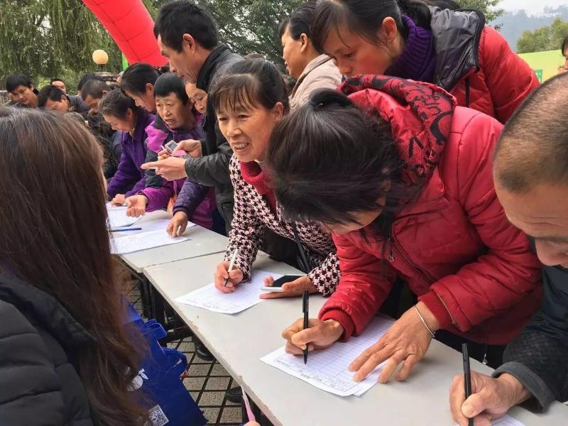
camera-to-woman in purple jacket located at (157, 138) minus camera-to-pixel (380, 241)? (Unit: metres) A rough figure will do.
Answer: 1.2 m
Between the woman in patterned coat located at (252, 182) and the black pen located at (305, 317), what's closest to the camera?
Answer: the black pen
In this image, which is closer: the black smartphone or the white paper form located at (333, 362)?
Answer: the white paper form
Does the woman in red jacket located at (405, 220) fall at a range of less than 0.9 m from the camera? True or false?
Answer: false
delta depth pixel (235, 96) vs pixel (474, 229)? (Unit: metres) A rough figure will do.
Answer: 0.4 m
